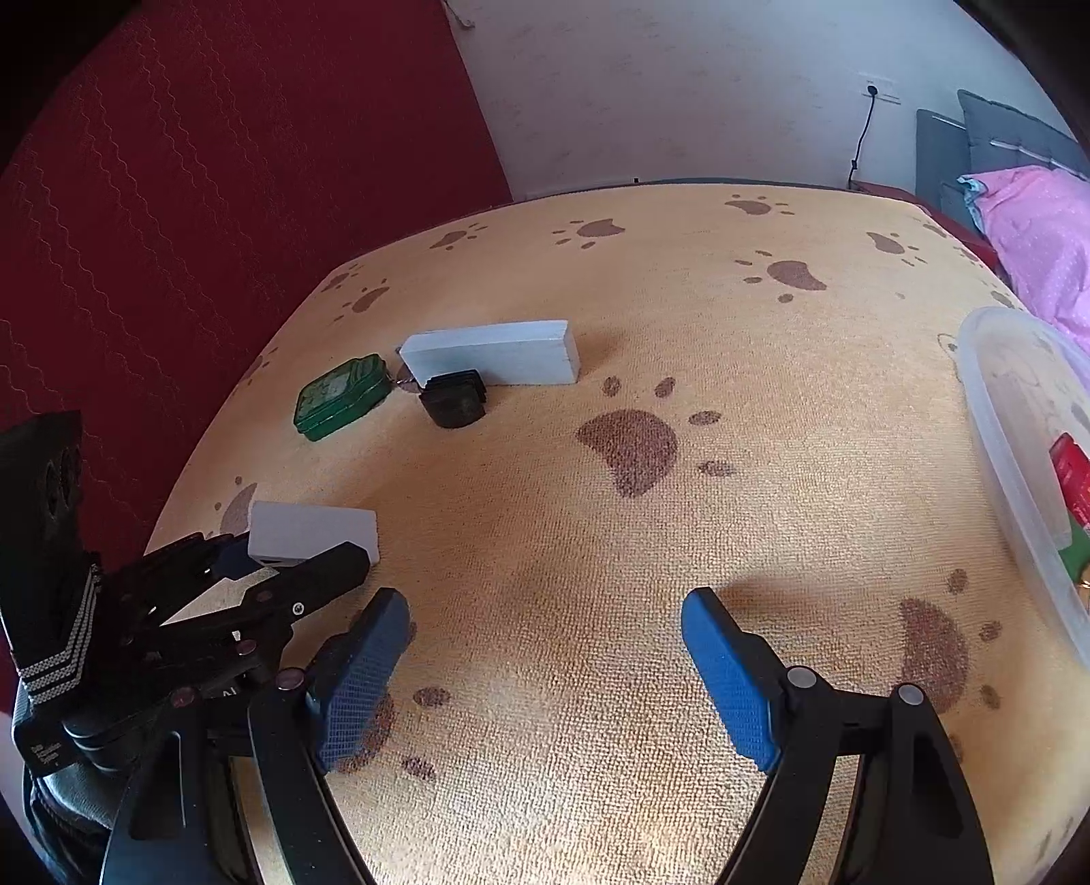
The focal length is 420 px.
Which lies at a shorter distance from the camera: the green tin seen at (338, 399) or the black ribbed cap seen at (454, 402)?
black ribbed cap
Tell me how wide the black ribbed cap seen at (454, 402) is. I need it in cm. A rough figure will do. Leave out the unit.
3
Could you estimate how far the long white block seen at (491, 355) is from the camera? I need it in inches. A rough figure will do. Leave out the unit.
8
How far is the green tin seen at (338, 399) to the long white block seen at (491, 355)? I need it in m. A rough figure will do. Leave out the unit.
0.10
